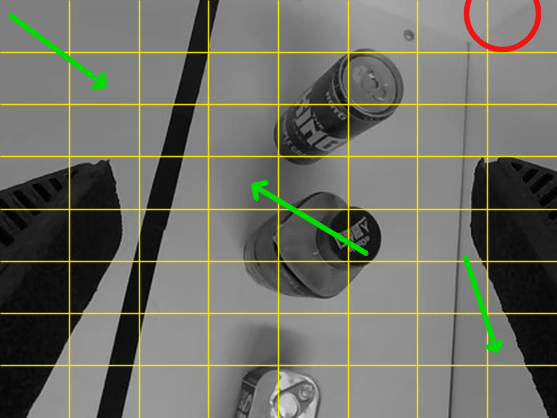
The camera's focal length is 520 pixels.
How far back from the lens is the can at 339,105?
0.384 meters
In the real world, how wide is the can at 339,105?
0.054 meters
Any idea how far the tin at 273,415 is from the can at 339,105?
0.243 meters
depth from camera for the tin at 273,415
0.396 meters
